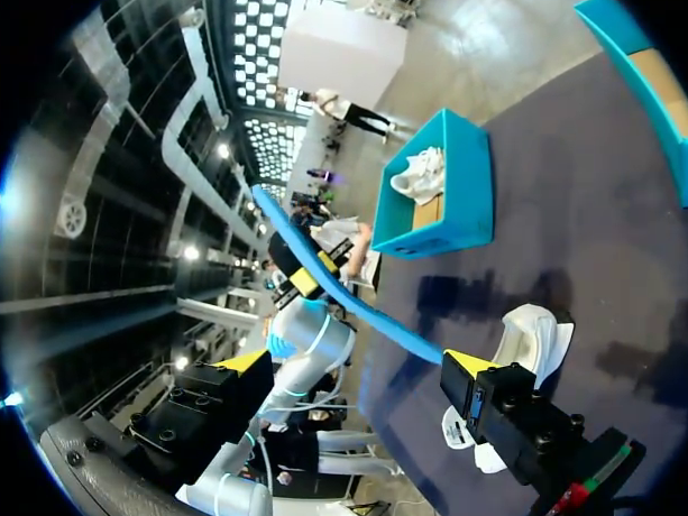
Need depth of the spot at (200,235) from the camera. (in cm) Round it. Say it as you would aloud.
Answer: Six hundred sixteen centimetres.
Tell me: the spot at (468,343) or the spot at (166,310), which is nearer the camera?
Answer: The spot at (468,343).
Checking: how far is the spot at (361,229) from my camera right now? (in cm) Round it. Say it as you would aloud.
Answer: One hundred seventy-eight centimetres.
whether the spot at (428,109) is farther from the viewer than the spot at (482,162)
Return a boolean.
Answer: True
Along the viewing direction, how far away is the spot at (352,386)? (in cm) Round it. Say it as you would aloud.
Answer: Three hundred eleven centimetres.
how far the spot at (166,310) from the spot at (361,229)
(in cm) Round it. Say it as you would aloud.
Answer: Five hundred ninety-eight centimetres.
need distance the spot at (200,235) to the spot at (428,109)
(in cm) Round it. Say it as you would aloud.
Answer: Six hundred sixty-three centimetres.
